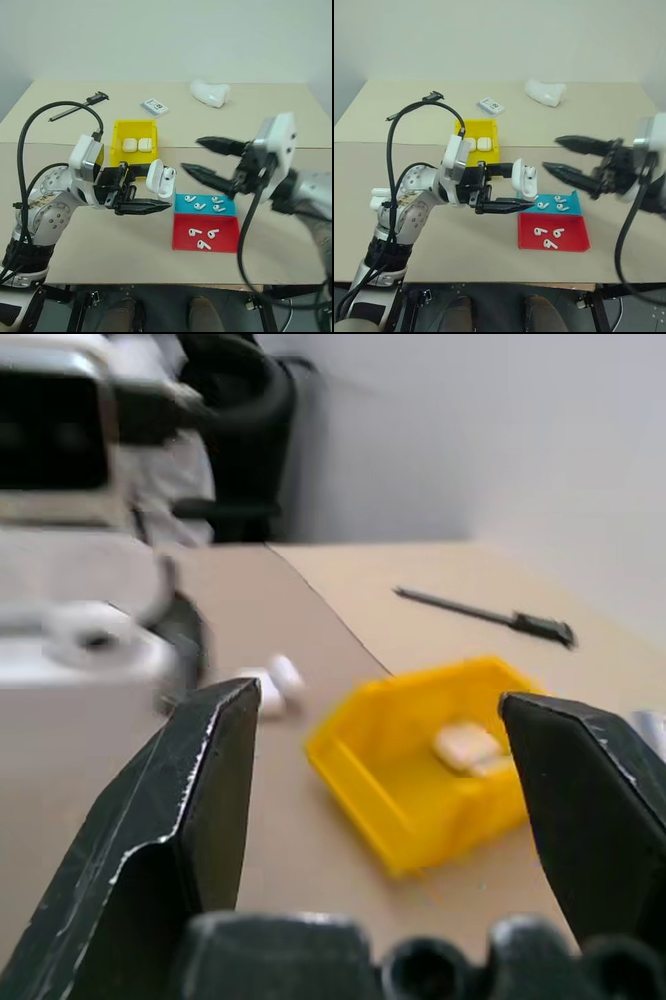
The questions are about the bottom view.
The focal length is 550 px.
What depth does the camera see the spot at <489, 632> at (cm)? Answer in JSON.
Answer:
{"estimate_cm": 67.2}
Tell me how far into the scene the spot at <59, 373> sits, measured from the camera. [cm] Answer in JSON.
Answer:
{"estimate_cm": 15.0}
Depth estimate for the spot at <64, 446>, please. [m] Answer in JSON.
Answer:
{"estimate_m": 0.159}
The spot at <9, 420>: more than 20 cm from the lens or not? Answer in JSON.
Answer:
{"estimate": false}
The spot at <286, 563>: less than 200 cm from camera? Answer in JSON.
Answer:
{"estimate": true}
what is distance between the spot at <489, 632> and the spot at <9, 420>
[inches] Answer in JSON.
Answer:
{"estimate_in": 23.4}
